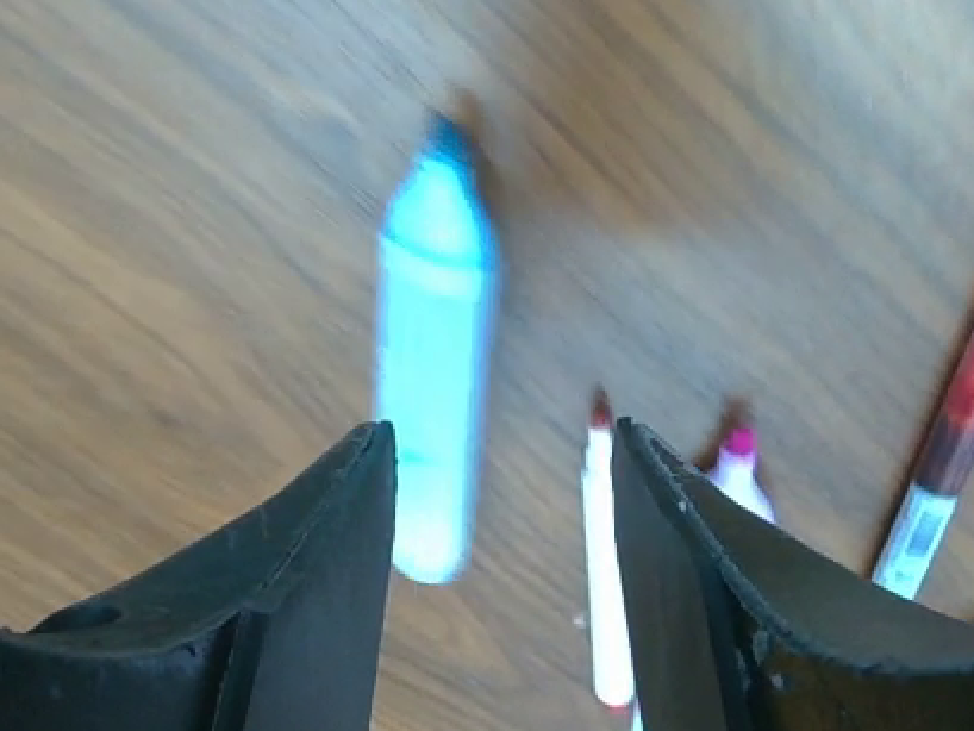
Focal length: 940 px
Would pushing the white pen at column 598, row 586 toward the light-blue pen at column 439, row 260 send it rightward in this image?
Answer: No.
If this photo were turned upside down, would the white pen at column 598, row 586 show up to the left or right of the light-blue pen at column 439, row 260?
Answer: Left.
